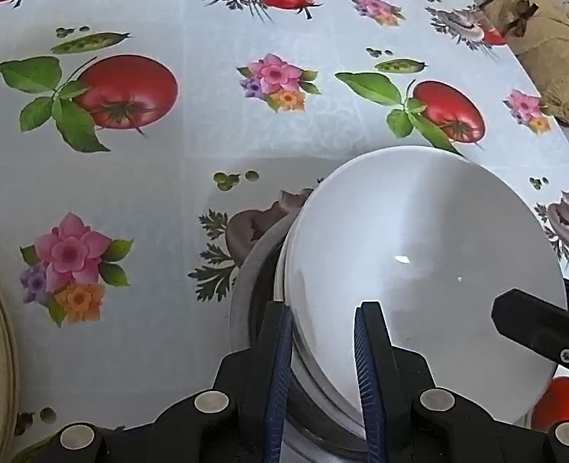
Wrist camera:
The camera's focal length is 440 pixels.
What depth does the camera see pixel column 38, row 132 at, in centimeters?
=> Maybe 22.7 cm.
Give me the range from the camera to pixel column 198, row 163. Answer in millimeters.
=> About 245 mm.
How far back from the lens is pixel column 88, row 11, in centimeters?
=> It's 28.4 cm away.
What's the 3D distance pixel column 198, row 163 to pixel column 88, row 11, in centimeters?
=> That's roughly 16.7 cm.
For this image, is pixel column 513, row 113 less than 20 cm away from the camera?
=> No
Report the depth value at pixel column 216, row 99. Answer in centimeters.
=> I'd estimate 27.2 cm.
